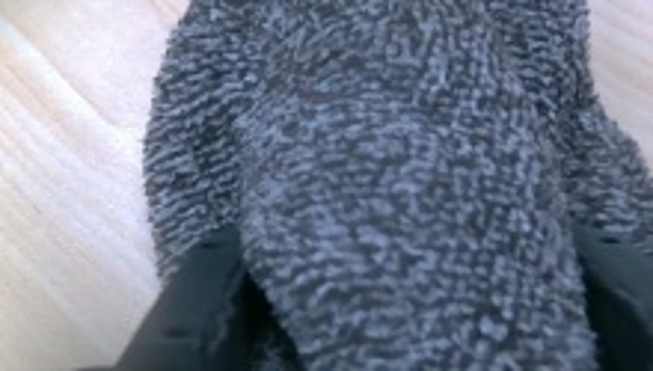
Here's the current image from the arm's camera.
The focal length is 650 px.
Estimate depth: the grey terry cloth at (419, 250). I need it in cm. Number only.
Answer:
7.3
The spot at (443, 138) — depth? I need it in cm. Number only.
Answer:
8.1
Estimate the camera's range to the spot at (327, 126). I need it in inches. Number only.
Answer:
3.3
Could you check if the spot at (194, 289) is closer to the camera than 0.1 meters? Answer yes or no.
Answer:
Yes
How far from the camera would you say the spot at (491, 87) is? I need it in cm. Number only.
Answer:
8.7
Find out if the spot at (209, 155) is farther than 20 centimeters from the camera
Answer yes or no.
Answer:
No
